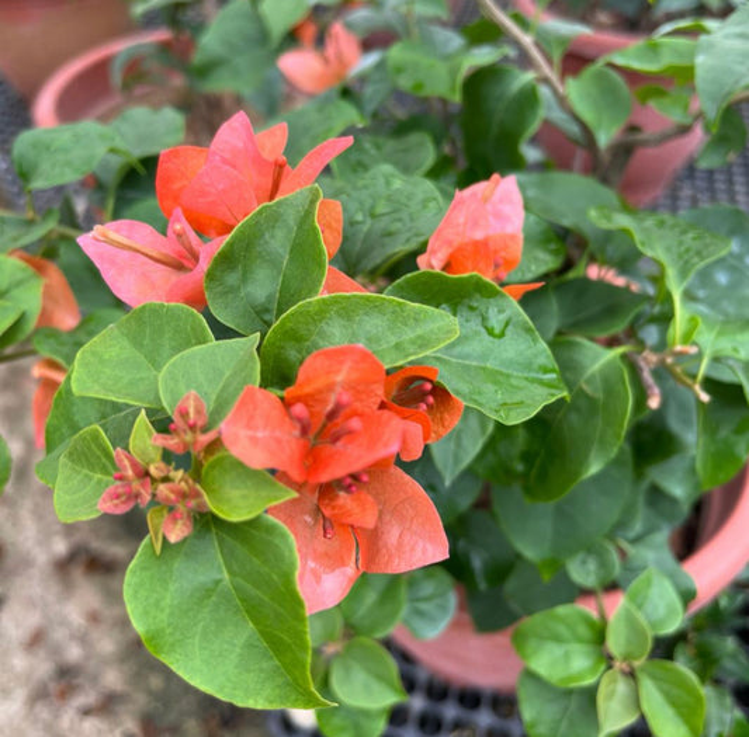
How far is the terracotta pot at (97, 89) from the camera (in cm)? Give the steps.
Edges: (32, 118), (172, 39)
Physical size: about 24.2 cm
Size in pixels = sqrt((172 - 32)^2 + (118 - 39)^2) = 161 px
Focal length: about 720 px
Distance = focal length * physical size / size in pixels = 720 * 24.2 / 161 = 108.2 cm
